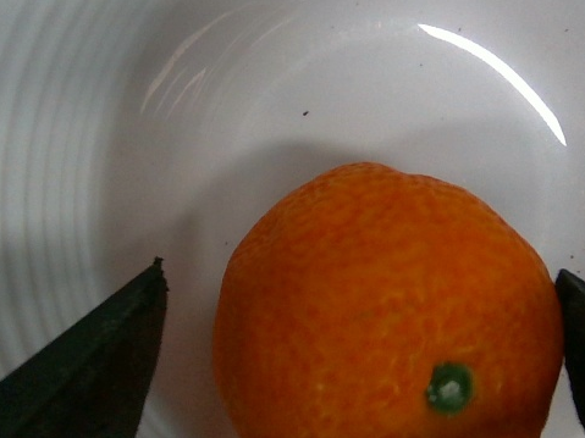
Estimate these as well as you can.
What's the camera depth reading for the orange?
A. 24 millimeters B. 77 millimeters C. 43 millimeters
B
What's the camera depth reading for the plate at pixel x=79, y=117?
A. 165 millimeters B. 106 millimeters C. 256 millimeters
B
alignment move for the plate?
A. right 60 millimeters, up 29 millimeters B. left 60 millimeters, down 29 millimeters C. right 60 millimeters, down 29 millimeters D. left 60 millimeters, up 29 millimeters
D
